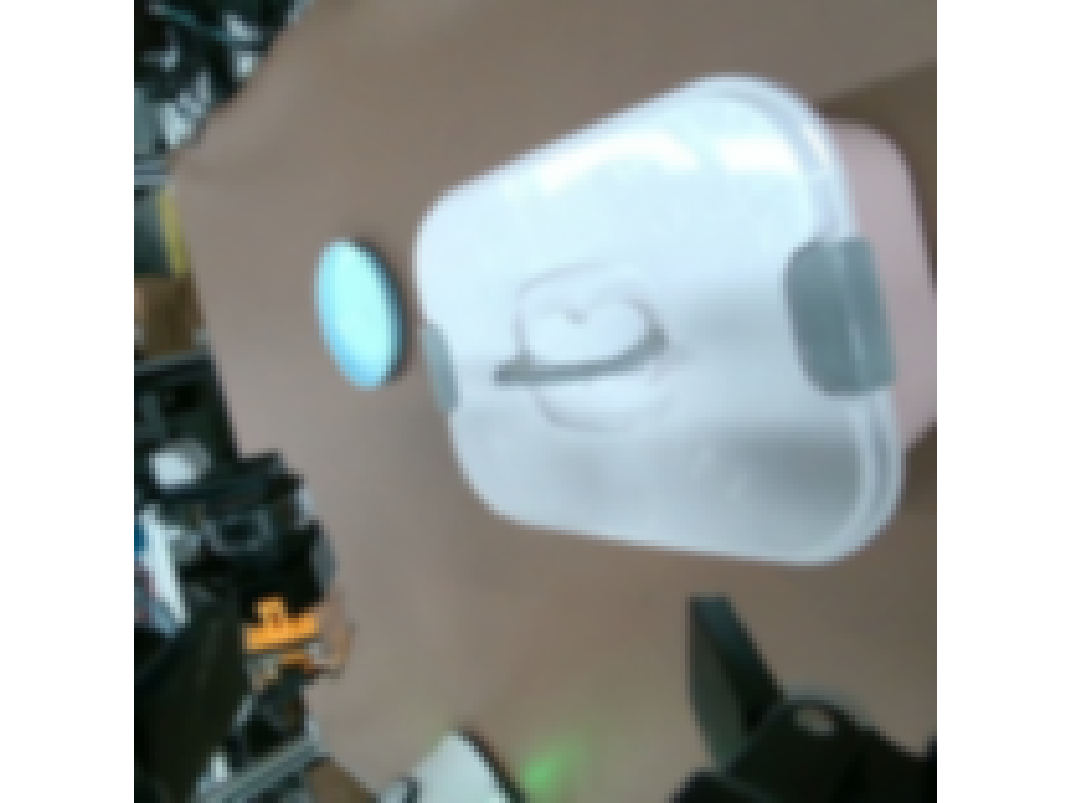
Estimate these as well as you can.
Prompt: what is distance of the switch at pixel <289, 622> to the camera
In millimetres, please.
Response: Depth: 249 millimetres.

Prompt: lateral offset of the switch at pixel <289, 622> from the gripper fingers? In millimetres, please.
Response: Just about 63 millimetres left.

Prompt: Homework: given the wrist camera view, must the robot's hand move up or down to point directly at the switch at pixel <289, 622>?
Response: Down, in the camera frame.

